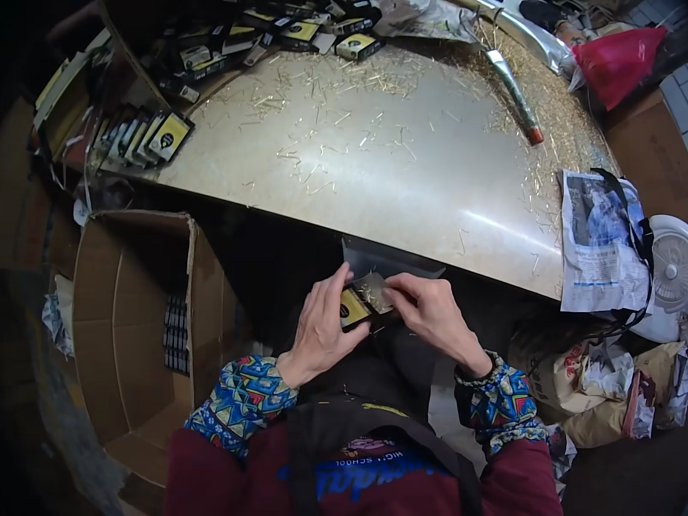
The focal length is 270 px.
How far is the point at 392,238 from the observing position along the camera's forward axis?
34.3 cm

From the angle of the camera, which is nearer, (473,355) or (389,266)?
(473,355)

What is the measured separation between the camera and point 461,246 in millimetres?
346

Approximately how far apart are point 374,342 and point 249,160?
422 millimetres

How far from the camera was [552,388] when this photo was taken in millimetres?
574

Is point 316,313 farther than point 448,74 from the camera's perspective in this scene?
No

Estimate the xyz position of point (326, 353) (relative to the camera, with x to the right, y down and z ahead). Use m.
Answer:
(-0.024, 0.121, 0.320)

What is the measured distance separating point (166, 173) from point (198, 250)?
0.462ft

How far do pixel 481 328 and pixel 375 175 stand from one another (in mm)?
1142

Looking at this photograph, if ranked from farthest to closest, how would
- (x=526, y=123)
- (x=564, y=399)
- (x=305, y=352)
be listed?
1. (x=564, y=399)
2. (x=526, y=123)
3. (x=305, y=352)

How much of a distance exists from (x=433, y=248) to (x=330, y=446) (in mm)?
276

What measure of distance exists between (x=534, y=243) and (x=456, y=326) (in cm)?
22.9

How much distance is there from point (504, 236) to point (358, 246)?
8.95 inches

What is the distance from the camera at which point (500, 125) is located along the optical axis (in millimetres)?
375

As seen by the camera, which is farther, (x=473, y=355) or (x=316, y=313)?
(x=316, y=313)

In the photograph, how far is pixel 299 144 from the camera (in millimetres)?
352

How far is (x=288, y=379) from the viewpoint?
31.2cm

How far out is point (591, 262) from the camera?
325 millimetres

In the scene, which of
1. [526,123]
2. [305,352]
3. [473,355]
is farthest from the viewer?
[526,123]

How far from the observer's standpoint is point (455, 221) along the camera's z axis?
35.2 cm

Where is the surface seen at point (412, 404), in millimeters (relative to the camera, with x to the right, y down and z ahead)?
(125, 280, 437)

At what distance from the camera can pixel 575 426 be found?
22.37 inches

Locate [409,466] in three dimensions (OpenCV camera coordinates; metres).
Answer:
(0.061, 0.216, 0.205)
